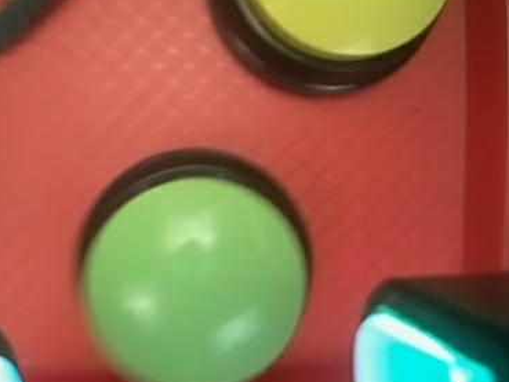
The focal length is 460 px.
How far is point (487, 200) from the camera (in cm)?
16.9
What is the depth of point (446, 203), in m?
0.18
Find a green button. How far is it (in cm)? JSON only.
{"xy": [195, 284], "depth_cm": 14.2}
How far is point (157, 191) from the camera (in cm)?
14.2
